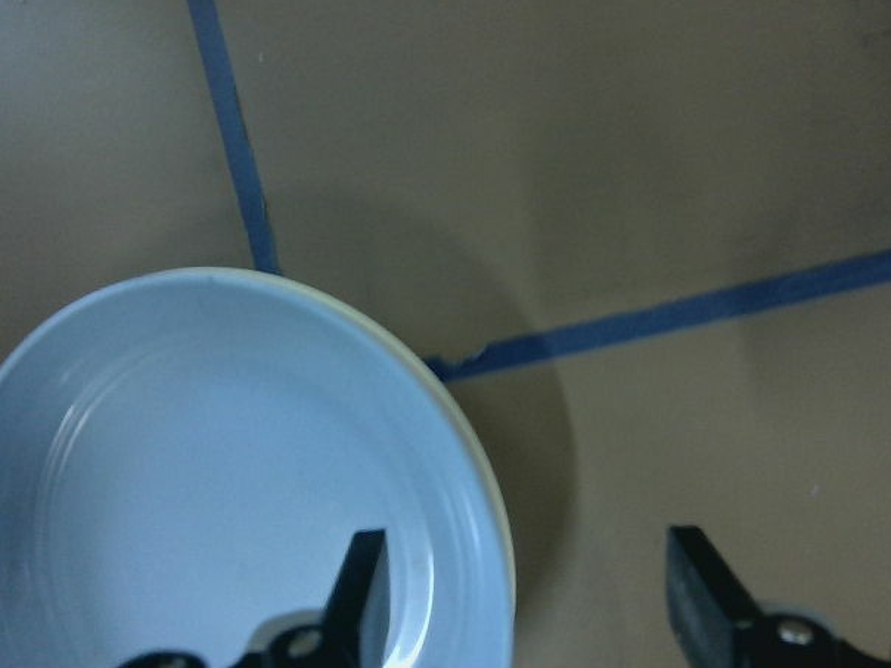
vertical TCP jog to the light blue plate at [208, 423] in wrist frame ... Up: 7 mm.
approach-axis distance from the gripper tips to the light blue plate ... 92 mm.
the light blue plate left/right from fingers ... Left: 109 mm.
